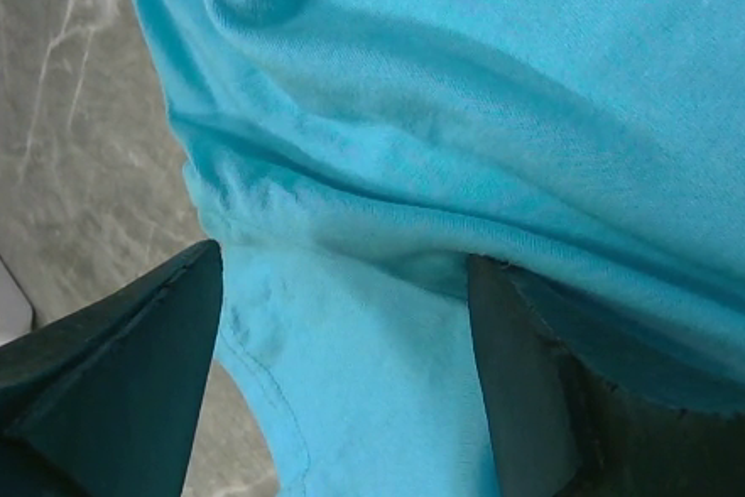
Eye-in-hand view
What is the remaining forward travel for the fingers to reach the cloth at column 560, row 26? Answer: 2.0 centimeters.
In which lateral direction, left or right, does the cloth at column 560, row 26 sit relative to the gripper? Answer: Right.
